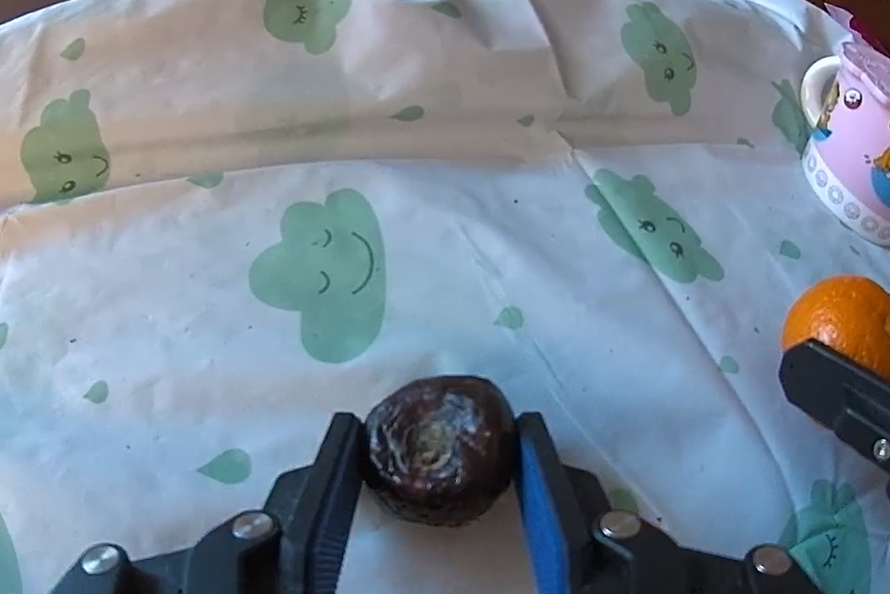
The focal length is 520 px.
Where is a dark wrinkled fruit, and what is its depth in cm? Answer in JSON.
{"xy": [436, 461], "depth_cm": 10.5}
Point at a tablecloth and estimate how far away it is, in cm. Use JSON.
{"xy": [316, 193], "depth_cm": 18.2}
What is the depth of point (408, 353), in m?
0.14
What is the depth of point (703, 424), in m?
0.13
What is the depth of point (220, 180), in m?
0.18
